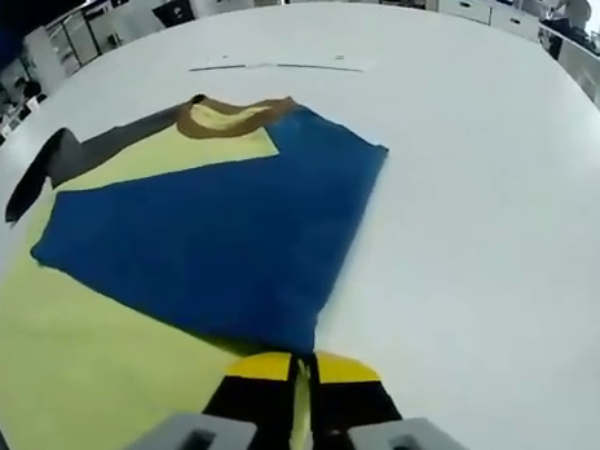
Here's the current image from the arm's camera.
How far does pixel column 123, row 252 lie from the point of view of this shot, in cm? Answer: About 16.2 cm.
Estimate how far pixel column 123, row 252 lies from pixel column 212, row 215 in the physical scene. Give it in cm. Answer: ~7.3 cm
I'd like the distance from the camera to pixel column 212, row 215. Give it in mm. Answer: 170 mm.
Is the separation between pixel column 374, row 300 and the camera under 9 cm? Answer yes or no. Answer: no
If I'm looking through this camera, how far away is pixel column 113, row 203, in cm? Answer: Looks like 19.7 cm.
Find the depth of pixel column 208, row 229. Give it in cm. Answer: Approximately 16.3 cm.
